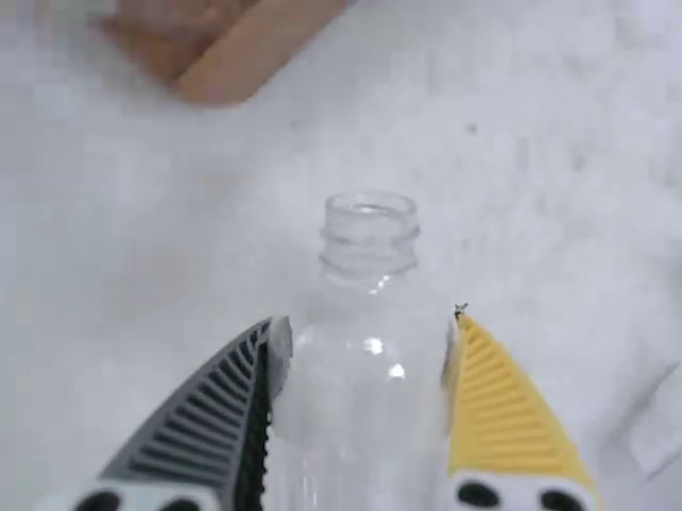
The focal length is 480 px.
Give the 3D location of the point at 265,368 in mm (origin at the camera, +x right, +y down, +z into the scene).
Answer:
(-18, 26, 110)

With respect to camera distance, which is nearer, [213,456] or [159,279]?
[213,456]

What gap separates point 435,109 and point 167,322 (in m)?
0.13

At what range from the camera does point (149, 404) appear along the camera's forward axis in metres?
0.20

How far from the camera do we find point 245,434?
8.9 centimetres

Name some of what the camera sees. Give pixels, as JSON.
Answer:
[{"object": "clear bottle", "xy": [368, 240]}, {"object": "box", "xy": [236, 48]}]

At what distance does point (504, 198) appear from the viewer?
16.6 centimetres

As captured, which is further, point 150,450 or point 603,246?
point 603,246

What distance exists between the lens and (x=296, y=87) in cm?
16.3

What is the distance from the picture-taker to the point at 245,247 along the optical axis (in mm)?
177

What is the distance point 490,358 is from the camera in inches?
4.40

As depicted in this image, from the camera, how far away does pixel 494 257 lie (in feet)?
0.56

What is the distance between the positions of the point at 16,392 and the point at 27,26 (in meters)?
0.14

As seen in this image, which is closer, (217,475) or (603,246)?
(217,475)

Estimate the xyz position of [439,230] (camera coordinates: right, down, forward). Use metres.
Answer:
(0.034, -0.010, 0.170)

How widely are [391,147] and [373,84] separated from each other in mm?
21

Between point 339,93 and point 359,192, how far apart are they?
3.4cm

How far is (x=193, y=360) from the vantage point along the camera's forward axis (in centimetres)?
19.3
